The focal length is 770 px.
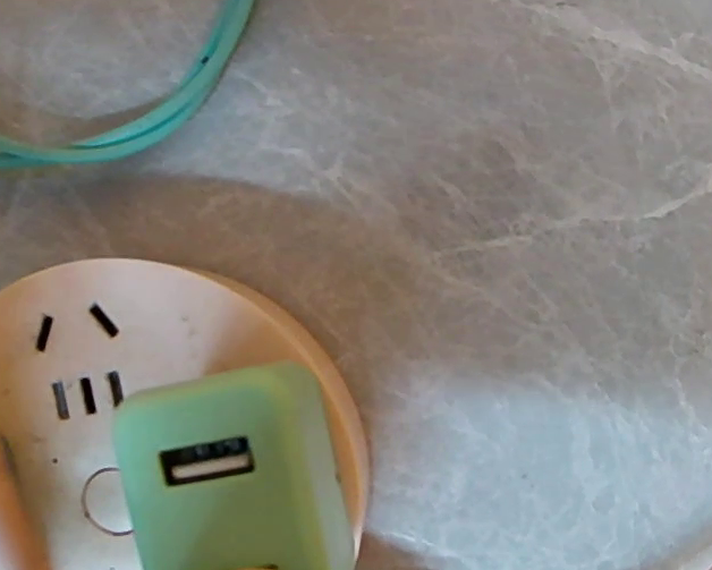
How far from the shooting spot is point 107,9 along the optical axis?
176 mm

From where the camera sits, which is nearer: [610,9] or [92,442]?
[92,442]

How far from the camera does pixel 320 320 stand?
0.174 m

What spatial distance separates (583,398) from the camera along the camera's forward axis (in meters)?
0.173

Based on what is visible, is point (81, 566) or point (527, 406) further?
point (527, 406)

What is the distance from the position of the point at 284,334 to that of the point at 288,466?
0.051m

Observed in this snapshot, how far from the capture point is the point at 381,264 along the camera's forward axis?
0.570ft

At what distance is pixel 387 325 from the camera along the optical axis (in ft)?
0.569

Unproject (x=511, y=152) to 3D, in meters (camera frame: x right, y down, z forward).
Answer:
(0.037, -0.030, 0.174)

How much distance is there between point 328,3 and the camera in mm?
175

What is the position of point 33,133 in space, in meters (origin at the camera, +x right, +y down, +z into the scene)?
(-0.080, -0.037, 0.175)

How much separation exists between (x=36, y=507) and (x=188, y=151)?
0.089m

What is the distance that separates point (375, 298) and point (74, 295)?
0.067m

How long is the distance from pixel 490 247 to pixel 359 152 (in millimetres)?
37

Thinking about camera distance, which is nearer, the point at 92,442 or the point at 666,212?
the point at 92,442

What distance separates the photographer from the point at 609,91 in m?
0.174

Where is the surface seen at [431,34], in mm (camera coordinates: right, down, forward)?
(19, -59, 175)

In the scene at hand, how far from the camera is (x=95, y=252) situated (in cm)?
17.5

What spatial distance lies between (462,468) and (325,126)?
0.280 feet

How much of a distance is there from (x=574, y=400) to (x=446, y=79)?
8.1 cm

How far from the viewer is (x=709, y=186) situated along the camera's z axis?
173mm
